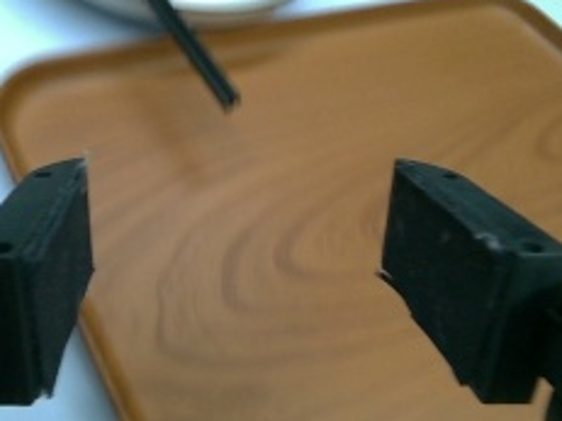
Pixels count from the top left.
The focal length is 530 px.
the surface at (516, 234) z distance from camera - 8.4 centimetres
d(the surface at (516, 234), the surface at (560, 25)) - 41.4 centimetres
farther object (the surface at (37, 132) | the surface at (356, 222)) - the surface at (356, 222)
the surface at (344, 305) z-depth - 20.7 centimetres
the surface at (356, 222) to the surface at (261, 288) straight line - 5.7 centimetres
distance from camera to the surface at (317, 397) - 18.3 centimetres
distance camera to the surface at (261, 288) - 19.8 centimetres
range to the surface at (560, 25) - 43.0 centimetres
